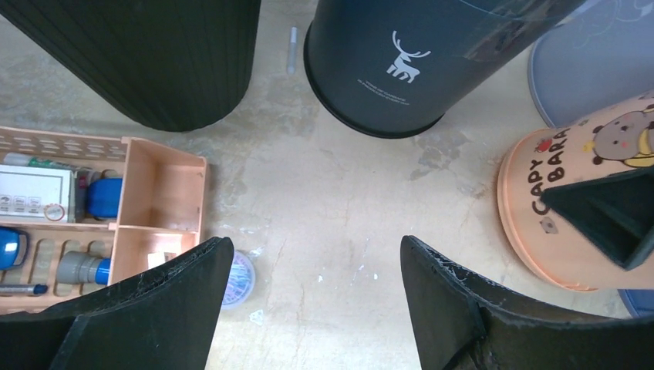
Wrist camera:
Question: Determine whether the gripper is lined up with the black bin at x=154, y=54 to a tolerance of 0.05 m. True or false?
Answer: false

Question: Which way, and how far, should the hand shift sideways to be centered on the navy bin at x=402, y=54, in m?
Answer: Laterally, the navy bin at x=402, y=54 lies away from the gripper tips by 0.071 m right.

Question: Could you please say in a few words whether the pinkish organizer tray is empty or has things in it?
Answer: It has things in it.

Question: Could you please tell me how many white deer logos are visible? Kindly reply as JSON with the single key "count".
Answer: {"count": 1}

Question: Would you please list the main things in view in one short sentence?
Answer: There are two dark bins, a pinkish organizer tray holding small items, a peach container with a cartoon animal, part of a blue-grey round object, and a small round item on the floor.

